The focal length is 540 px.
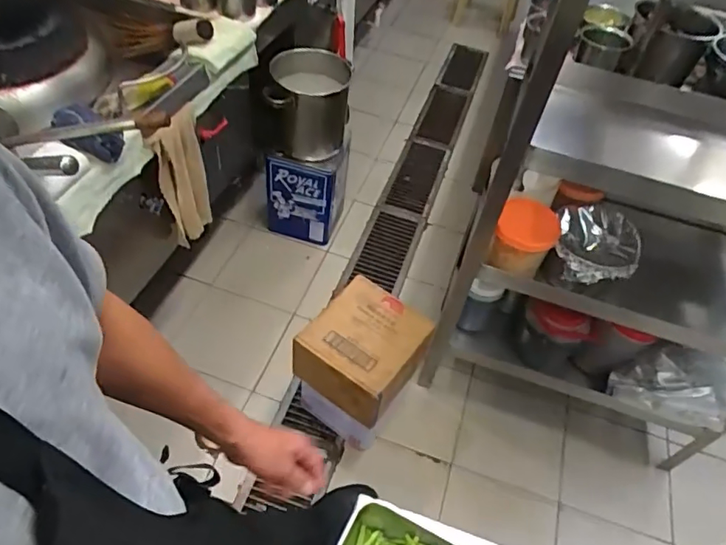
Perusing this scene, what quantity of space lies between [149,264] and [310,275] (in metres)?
0.633

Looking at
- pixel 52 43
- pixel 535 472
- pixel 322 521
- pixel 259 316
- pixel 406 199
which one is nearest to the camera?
pixel 52 43

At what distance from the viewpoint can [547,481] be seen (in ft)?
4.782

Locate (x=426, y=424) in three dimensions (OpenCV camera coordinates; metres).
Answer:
(0.185, 0.445, 1.571)

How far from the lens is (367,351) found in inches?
50.66

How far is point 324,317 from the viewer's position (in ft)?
4.374

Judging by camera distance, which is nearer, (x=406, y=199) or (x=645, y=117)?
(x=645, y=117)

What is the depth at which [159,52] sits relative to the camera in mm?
1267

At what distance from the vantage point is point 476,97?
8.366 feet

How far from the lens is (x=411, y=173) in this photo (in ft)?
7.221

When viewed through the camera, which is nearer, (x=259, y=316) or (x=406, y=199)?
(x=259, y=316)

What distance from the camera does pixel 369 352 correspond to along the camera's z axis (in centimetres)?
128.5

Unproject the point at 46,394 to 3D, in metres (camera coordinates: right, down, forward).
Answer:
(-0.155, 0.060, 0.262)

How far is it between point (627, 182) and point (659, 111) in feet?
1.331

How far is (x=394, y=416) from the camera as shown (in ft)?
5.139

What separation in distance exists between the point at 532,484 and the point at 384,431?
424 millimetres

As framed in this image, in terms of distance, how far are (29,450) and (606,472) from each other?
5.582 ft

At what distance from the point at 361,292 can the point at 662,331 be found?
0.710 meters

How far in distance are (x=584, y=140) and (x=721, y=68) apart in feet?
1.249

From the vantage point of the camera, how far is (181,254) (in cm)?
182.9

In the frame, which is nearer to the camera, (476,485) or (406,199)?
(476,485)

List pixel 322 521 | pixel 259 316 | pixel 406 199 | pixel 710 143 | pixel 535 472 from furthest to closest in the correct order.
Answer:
pixel 406 199 > pixel 259 316 > pixel 535 472 > pixel 322 521 > pixel 710 143

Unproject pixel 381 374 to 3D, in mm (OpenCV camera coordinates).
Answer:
(44, 235, 1239)
